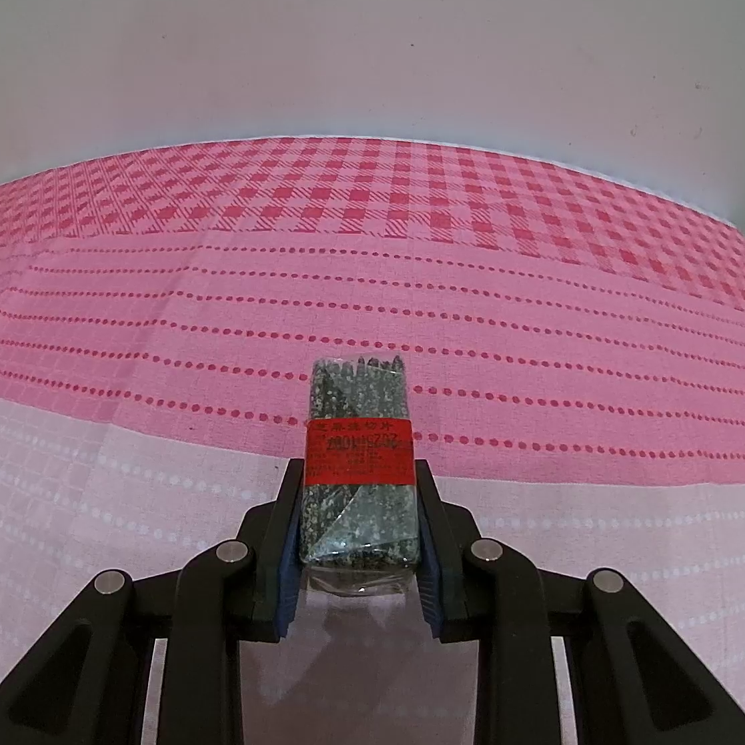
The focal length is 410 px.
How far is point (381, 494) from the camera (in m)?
0.091
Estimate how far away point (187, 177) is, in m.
0.280
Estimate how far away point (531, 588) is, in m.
0.063
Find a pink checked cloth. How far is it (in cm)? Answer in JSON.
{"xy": [623, 393], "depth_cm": 15.0}
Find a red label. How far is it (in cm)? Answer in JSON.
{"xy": [345, 450], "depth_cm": 9.8}
